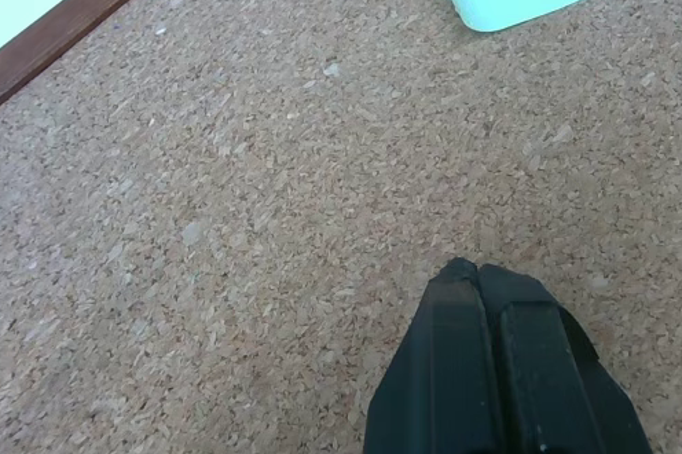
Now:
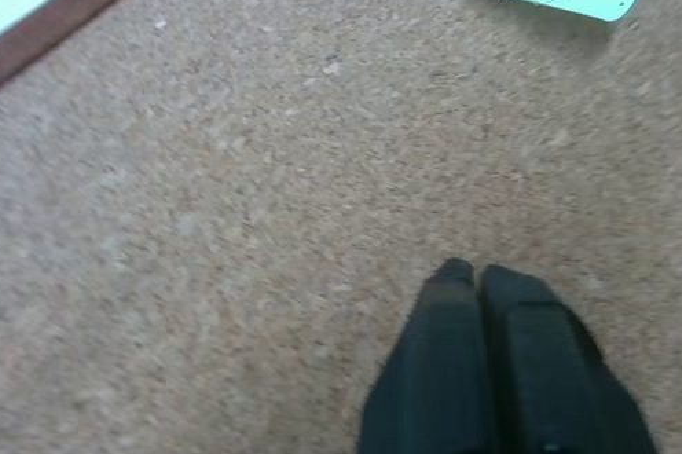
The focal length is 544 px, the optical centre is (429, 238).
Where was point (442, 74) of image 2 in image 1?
[441, 72]
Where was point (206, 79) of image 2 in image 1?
[207, 84]
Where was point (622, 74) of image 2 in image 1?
[624, 66]
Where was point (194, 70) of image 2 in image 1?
[195, 77]
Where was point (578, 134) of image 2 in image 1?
[580, 128]
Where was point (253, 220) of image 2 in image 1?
[257, 227]
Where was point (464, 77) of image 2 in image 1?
[464, 74]
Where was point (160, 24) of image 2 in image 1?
[160, 31]
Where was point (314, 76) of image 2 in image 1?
[313, 78]
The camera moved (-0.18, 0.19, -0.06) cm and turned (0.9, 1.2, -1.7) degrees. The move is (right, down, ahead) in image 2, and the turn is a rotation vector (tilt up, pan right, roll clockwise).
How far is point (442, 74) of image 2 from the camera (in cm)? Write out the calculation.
Match in image 1: (441, 72)
Lens distortion: small
Without the rotation = (441, 72) rotated by (-0.9, -1.2, 1.7) degrees = (434, 82)
Disparity in x = 434 - 442 = -8 px, too small to triangulate
Depth ≈ 13.6 cm
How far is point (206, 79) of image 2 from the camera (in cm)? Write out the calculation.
Match in image 1: (207, 84)
Lens distortion: small
Without the rotation = (207, 84) rotated by (-0.9, -1.2, 1.7) degrees = (199, 85)
Disparity in x = 199 - 206 = -7 px, too small to triangulate
Depth ≈ 14.3 cm
